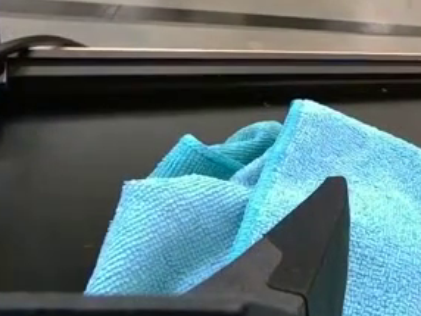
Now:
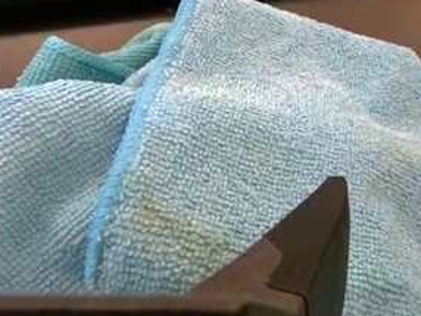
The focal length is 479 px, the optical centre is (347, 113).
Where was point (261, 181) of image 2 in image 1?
hidden
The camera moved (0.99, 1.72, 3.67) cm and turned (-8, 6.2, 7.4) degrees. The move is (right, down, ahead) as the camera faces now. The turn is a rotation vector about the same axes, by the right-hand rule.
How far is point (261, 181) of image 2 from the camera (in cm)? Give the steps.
Match in image 1: hidden, so can't triangulate
Estimated depth ~ 14.3 cm
